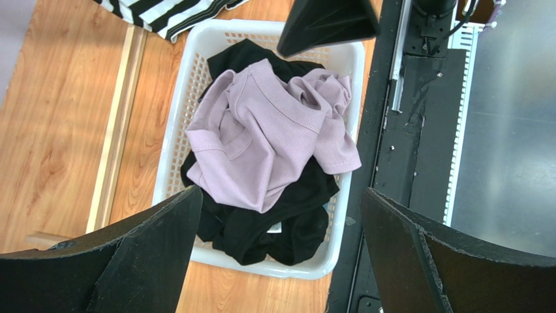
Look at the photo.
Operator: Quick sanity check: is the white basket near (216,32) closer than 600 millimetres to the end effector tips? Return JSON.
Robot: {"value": true}
